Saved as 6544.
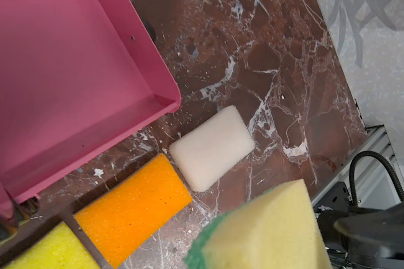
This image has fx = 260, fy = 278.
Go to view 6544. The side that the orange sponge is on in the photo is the left.
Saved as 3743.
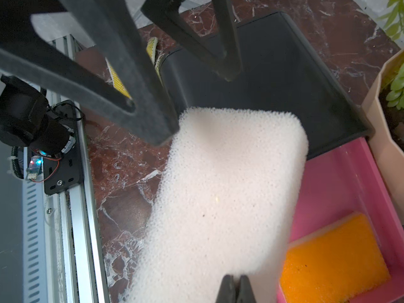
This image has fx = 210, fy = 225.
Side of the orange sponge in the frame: right.
